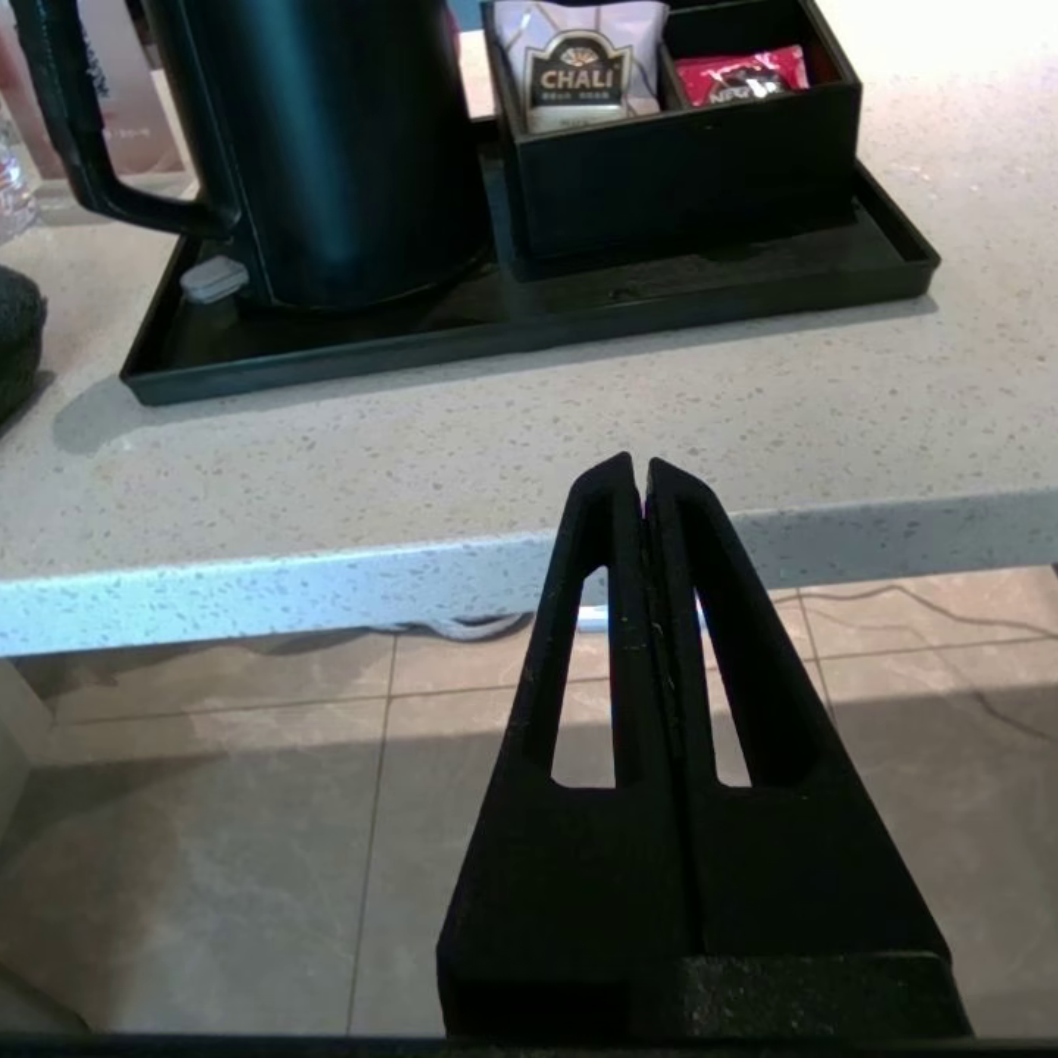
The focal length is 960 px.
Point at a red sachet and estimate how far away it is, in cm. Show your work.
Position in the image: (723, 75)
Opposite edges: (683, 84), (804, 67)
Span in the image = √((804 − 683)² + (84 − 67)²) = 122 px
Real span ≈ 6.3 cm
Distance from the camera = focal length × real span / span in the image = 960 × 6.3 / 122 = 49.6 cm
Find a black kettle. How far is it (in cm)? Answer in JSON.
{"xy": [318, 93], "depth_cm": 40.4}
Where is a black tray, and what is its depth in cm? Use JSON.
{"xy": [213, 350], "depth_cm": 45.1}
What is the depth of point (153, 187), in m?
0.602
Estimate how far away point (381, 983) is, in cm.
113.1
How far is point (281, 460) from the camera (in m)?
0.391
